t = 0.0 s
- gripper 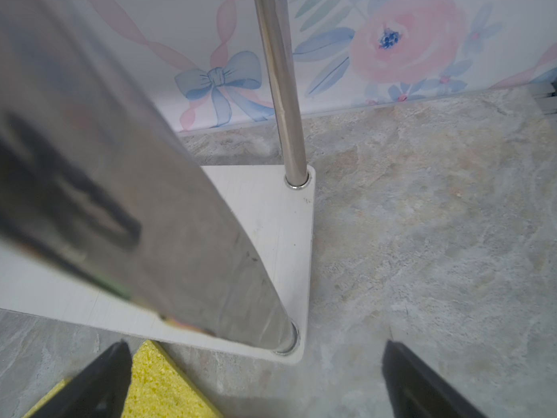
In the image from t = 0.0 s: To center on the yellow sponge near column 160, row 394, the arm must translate left.
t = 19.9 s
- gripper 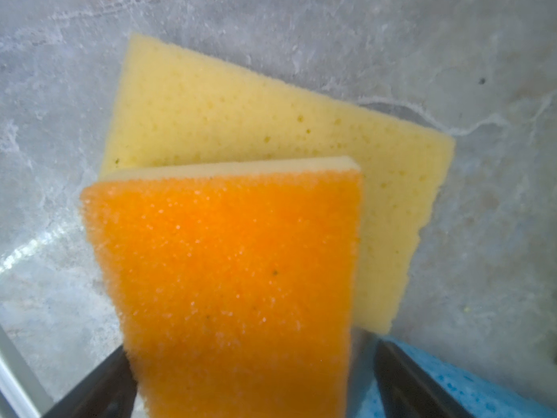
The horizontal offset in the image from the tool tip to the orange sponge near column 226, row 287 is 1.0cm left.
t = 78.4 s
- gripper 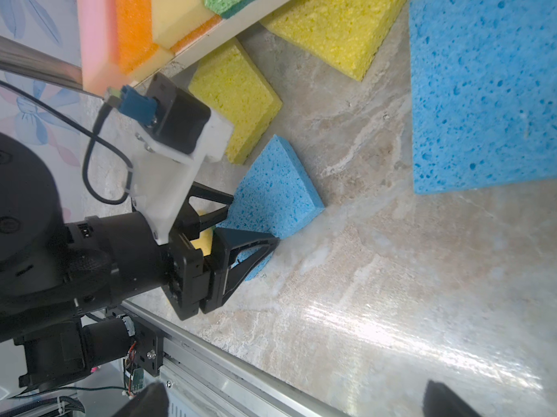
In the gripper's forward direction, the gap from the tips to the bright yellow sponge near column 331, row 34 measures 19.5cm.
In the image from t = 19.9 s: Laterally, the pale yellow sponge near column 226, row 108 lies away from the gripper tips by 1.3cm left.
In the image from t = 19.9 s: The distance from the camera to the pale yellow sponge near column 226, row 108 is 9.5cm.
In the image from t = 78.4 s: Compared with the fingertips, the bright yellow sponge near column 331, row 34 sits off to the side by 2.3cm right.
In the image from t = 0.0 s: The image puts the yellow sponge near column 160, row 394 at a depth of 29.0cm.
